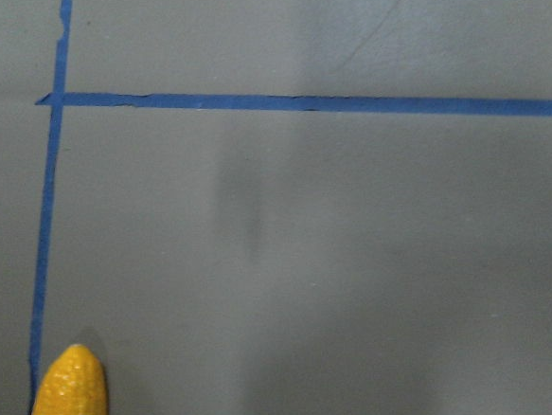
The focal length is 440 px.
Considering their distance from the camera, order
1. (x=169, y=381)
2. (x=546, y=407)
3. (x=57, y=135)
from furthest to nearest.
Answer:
(x=57, y=135)
(x=169, y=381)
(x=546, y=407)

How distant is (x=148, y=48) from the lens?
1.032ft

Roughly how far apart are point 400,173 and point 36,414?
0.912 feet

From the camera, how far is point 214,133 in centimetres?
30.2

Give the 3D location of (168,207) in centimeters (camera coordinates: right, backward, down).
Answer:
(-7.6, -30.7, 0.0)

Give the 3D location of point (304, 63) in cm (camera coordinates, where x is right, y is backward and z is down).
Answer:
(1.9, -29.1, -9.6)

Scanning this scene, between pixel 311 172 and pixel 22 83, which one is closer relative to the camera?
pixel 311 172

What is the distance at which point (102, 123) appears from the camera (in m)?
0.320

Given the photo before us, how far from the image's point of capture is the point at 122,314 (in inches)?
12.27

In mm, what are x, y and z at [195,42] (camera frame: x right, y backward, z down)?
(-57, -307, -116)

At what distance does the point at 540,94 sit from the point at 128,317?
12.02 inches

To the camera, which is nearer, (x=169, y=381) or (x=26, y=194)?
(x=169, y=381)

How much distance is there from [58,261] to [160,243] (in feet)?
0.270

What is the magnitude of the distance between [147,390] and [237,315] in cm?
8.5

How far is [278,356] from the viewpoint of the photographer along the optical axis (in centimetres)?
28.8

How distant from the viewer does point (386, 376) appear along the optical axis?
0.901 ft

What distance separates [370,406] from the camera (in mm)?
276

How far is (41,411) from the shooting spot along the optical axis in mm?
278

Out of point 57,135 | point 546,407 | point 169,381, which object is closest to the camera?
point 546,407

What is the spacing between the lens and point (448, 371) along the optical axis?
0.268 metres

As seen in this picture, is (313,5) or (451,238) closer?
(451,238)

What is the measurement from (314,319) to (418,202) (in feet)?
0.329

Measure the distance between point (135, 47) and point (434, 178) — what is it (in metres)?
0.227
